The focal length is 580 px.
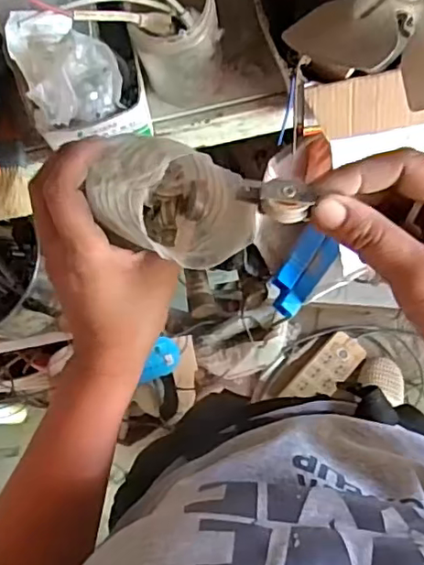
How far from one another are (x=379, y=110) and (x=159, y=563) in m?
0.341

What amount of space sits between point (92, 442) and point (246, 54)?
341mm

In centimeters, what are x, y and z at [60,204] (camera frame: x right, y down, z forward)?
(-8.6, -4.4, 33.3)

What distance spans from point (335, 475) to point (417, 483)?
0.051 metres

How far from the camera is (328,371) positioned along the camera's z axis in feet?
4.238

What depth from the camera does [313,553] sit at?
23.5cm

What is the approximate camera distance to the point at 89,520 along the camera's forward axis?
0.371 m

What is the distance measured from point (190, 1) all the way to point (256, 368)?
92.2cm

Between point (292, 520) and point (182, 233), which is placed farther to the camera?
point (182, 233)

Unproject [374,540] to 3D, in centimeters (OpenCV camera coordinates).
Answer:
(7.1, 11.4, 24.9)

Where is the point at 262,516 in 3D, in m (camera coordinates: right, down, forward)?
(0.023, 0.109, 0.261)

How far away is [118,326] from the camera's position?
0.361 metres

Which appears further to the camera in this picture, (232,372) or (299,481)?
(232,372)

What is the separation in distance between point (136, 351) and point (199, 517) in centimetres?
13.7

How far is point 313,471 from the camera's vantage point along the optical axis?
332 mm

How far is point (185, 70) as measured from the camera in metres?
0.454

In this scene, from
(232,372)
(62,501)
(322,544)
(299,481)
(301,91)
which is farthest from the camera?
(232,372)

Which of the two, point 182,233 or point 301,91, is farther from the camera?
point 301,91

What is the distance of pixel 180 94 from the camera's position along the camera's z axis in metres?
0.484

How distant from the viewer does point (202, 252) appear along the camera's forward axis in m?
0.319

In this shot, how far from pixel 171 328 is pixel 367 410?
2.902 feet

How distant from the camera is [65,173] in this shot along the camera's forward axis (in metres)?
0.334

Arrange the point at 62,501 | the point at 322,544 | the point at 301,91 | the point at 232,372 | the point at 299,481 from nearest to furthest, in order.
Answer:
the point at 322,544 < the point at 299,481 < the point at 62,501 < the point at 301,91 < the point at 232,372
